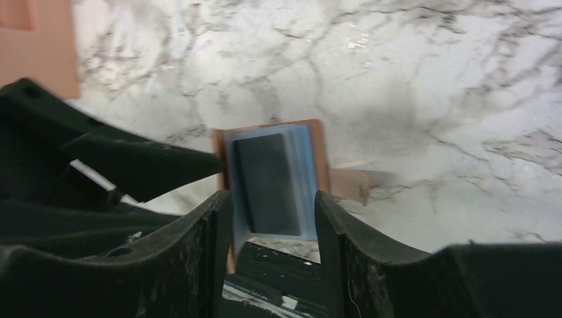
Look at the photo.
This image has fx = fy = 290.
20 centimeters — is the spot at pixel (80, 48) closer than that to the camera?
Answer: No
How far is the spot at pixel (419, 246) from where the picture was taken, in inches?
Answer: 8 inches
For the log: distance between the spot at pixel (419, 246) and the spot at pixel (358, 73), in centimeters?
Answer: 13 centimeters
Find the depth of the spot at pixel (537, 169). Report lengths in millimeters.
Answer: 159 millimeters
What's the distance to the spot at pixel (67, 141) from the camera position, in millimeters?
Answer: 166 millimeters
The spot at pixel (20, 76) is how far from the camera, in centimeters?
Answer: 35 centimeters
